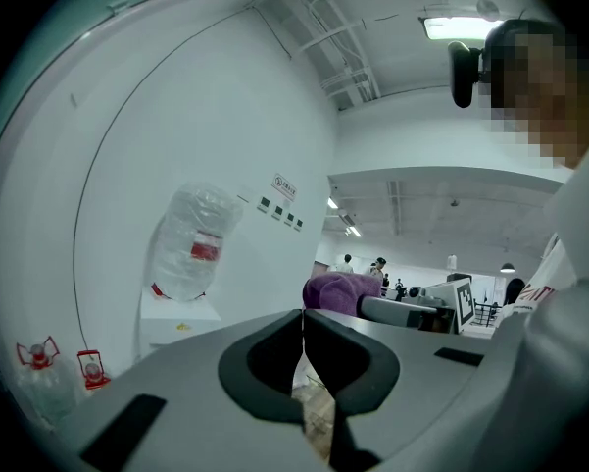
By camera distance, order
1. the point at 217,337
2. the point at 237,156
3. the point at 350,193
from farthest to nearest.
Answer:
the point at 350,193 > the point at 237,156 > the point at 217,337

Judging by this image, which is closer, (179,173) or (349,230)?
(179,173)

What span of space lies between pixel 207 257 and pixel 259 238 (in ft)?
1.529

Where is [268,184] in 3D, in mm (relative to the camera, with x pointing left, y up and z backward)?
(174, 334, -935)

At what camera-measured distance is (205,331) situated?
0.434 metres

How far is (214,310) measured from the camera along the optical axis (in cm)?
52.9

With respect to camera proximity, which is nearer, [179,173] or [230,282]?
[179,173]

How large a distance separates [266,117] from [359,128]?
1229mm

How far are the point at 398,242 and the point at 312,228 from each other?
4698mm

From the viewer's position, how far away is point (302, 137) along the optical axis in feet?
3.714

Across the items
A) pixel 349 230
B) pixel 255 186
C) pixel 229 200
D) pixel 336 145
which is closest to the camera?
pixel 229 200

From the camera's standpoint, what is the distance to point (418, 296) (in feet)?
0.570

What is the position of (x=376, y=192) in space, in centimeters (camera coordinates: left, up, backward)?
(-194.8, 103.7, -317.0)

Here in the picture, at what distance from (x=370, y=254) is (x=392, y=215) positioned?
1756 millimetres

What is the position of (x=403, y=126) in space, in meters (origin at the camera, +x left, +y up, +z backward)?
(-1.105, 1.141, -1.104)

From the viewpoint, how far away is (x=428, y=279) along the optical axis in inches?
145.47

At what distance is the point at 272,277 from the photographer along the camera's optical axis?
3.442 ft

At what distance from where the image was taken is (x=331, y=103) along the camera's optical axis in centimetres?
147.1

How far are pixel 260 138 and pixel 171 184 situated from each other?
0.589 m

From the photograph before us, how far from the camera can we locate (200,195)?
43.9cm

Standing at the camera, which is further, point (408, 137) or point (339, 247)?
point (339, 247)

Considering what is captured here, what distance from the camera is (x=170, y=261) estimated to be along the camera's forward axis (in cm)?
39.9

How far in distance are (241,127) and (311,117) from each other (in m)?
0.826
